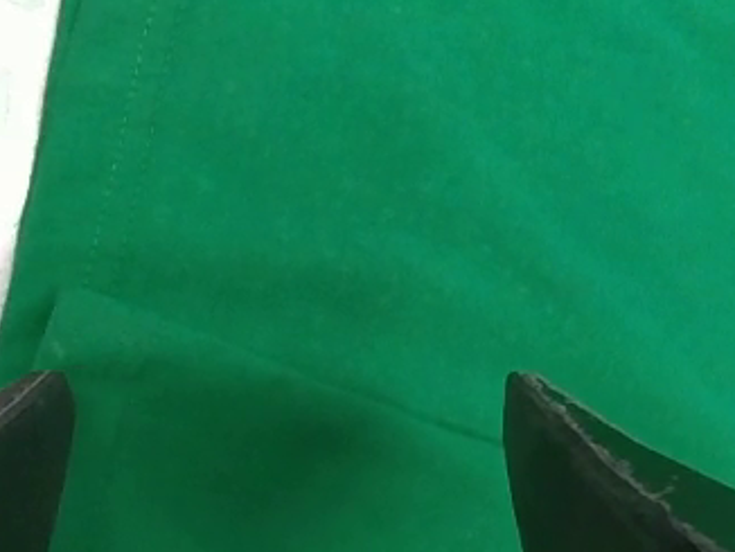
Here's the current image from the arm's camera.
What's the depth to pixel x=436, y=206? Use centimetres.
19.8
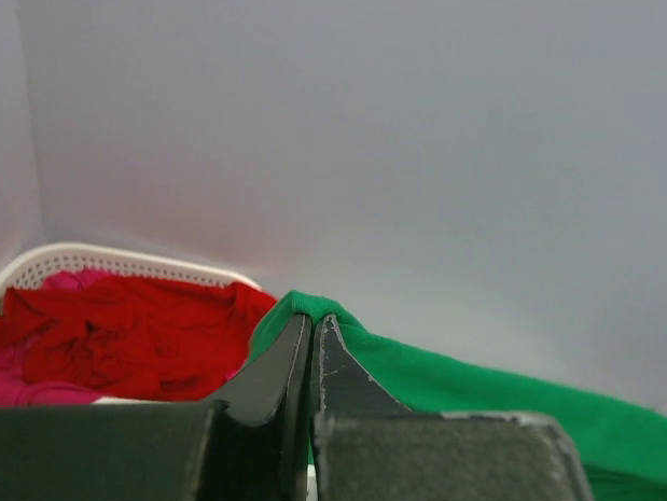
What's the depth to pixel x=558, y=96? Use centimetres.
48.5
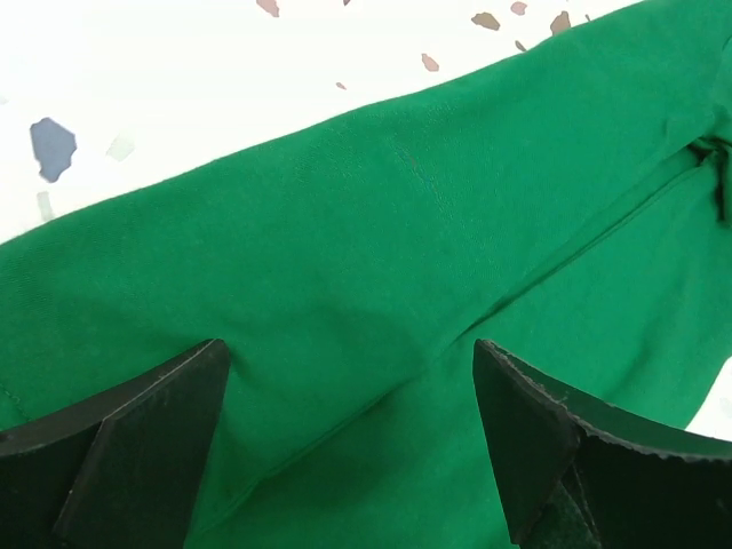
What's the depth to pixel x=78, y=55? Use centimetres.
15.3
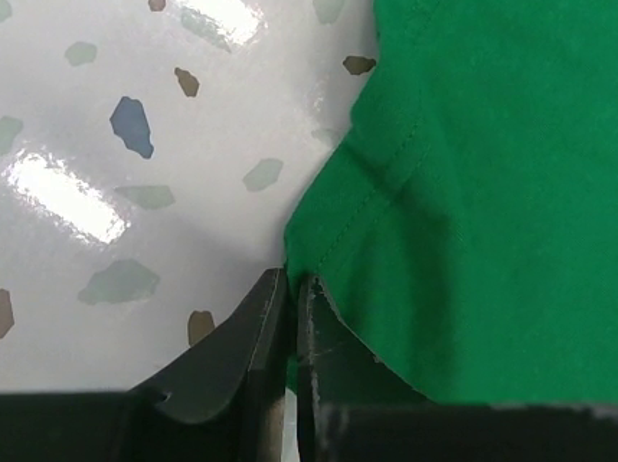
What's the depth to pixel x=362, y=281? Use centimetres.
15.3
